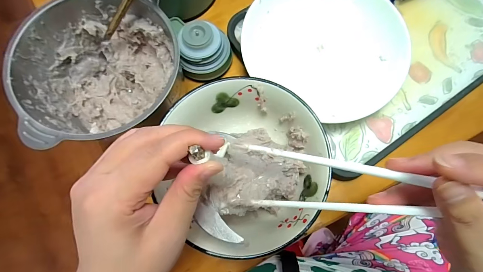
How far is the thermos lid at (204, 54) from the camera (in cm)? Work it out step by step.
Edges: (204, 20), (204, 82)
Physical size ≈ 8.3 cm
Apparent size = 82 − 20 = 62 px
Focal length ≈ 270 px
Depth = focal length × physical size ÷ apparent size = 270 × 8.3 ÷ 62 = 36.1 cm
